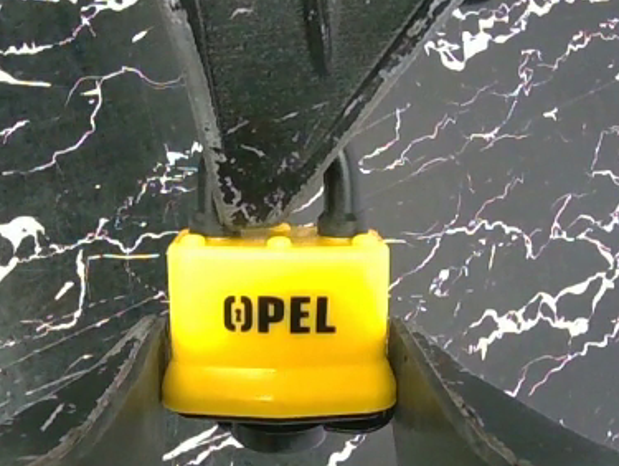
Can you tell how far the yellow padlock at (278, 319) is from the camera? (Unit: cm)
~12.6cm

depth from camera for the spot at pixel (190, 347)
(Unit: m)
~0.127m

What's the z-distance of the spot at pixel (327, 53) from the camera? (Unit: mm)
~109mm

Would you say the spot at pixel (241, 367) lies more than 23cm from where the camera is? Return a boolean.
false

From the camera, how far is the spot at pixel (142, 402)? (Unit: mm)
~101mm

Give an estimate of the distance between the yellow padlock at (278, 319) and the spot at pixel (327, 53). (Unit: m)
~0.051m

